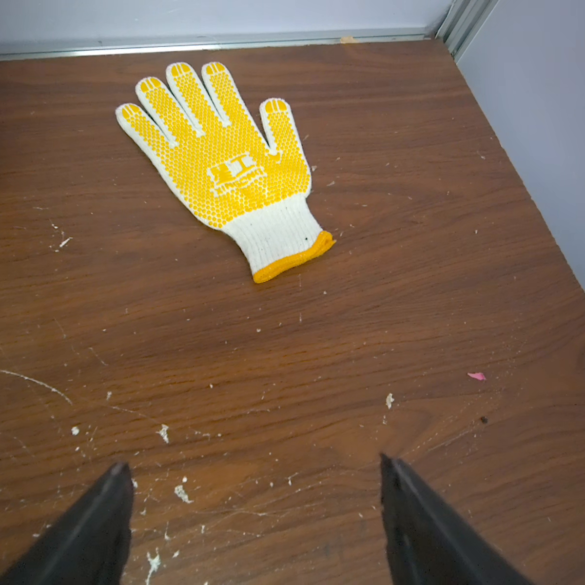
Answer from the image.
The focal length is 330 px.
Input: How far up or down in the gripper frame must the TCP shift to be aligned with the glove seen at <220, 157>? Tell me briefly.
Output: A correction of 0.059 m up.
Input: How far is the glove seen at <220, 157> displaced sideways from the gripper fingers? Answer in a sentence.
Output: It's 0.026 m to the left.
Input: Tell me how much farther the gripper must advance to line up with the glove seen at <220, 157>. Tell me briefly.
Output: Looks like 0.253 m.
